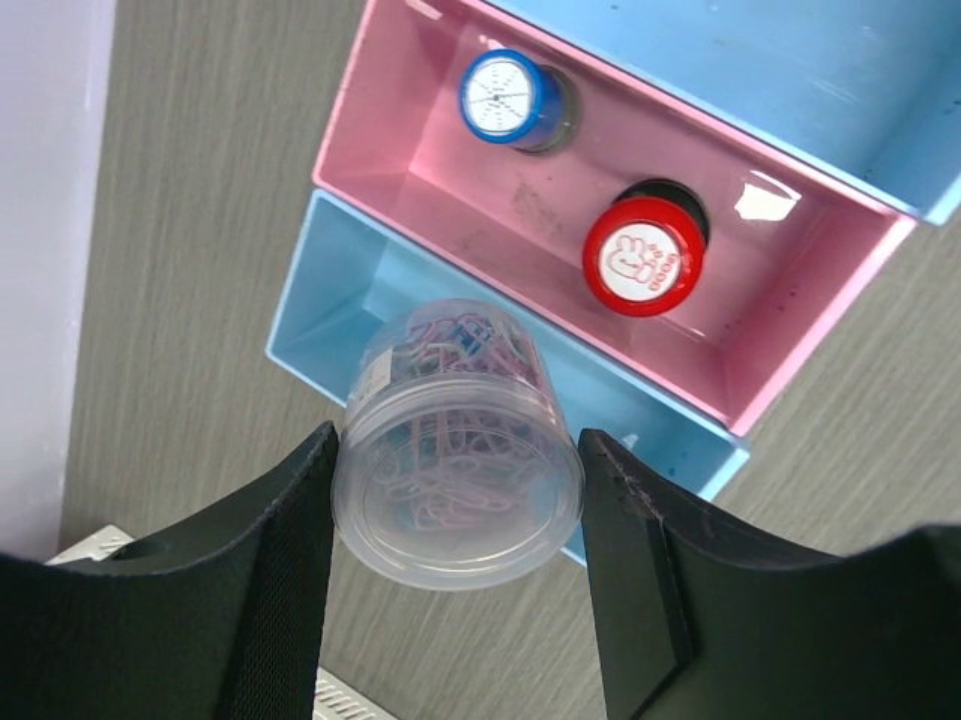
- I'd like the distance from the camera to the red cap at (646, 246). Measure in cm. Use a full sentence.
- The red cap at (646, 246) sits 16.8 centimetres from the camera.
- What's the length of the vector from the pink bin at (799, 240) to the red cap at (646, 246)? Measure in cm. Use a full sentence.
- The real-world distance between the pink bin at (799, 240) and the red cap at (646, 246) is approximately 9.2 centimetres.
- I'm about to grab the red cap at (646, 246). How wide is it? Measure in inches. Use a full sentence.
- The estimated width of the red cap at (646, 246) is 1.4 inches.
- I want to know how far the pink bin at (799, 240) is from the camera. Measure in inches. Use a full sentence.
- The pink bin at (799, 240) is at a depth of 8.7 inches.
